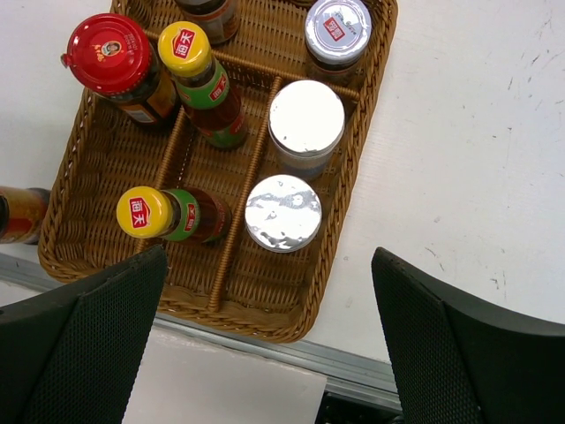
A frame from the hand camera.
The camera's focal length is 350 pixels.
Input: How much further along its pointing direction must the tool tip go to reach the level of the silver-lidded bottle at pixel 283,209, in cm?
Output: approx. 8.3 centimetres
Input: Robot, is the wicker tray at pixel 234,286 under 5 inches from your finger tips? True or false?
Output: false
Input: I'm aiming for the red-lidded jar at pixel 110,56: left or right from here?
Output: left
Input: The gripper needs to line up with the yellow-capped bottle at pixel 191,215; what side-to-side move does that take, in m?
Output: left: 0.064 metres
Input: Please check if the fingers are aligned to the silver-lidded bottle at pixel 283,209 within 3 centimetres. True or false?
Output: false
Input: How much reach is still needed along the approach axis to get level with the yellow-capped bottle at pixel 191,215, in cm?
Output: approx. 8.4 centimetres
